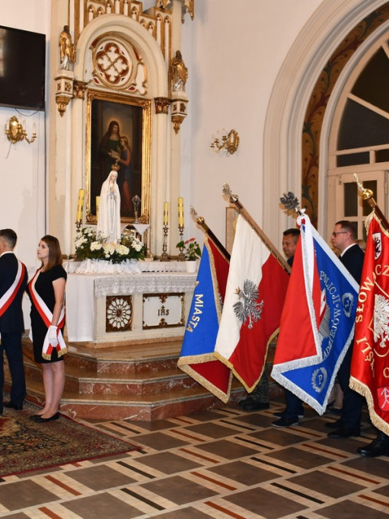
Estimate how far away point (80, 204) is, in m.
8.125
